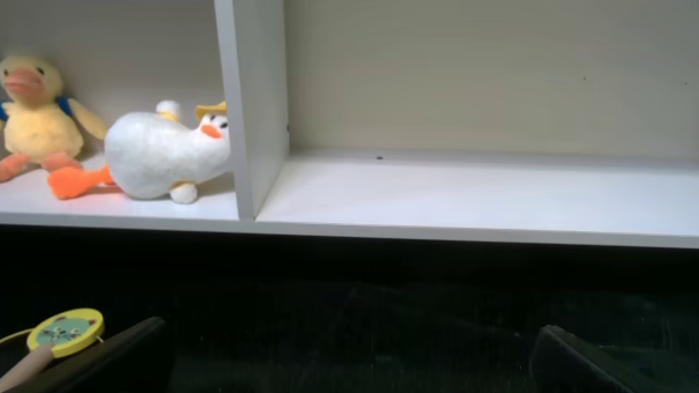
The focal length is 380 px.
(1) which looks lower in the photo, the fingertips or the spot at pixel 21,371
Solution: The spot at pixel 21,371.
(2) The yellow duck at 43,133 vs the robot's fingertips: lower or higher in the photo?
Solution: Higher.
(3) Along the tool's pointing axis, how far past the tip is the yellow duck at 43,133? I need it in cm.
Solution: 28.9 cm.
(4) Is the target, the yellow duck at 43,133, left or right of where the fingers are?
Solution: Left.
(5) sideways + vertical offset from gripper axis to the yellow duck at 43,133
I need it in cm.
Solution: 31.5 cm left, 3.5 cm down.
